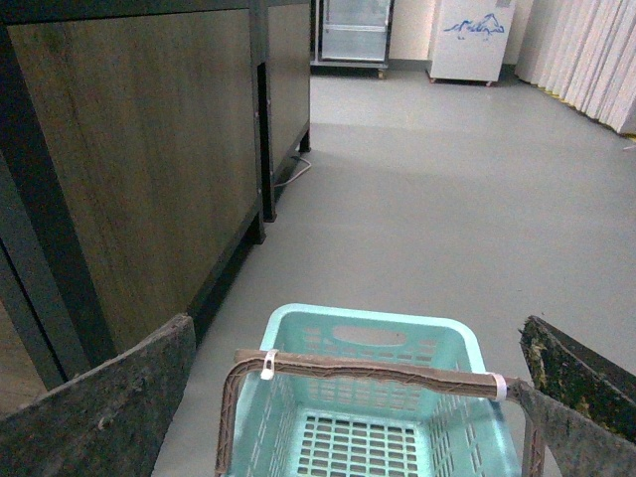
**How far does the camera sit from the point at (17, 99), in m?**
About 0.309 meters from the camera.

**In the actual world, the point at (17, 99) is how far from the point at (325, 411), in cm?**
Approximately 57.4 centimeters.

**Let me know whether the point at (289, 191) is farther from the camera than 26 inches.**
Yes

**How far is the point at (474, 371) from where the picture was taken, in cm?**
Estimated at 48.7 centimeters.

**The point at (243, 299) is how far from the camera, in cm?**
Its depth is about 86.1 centimeters.

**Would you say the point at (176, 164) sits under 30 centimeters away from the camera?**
No

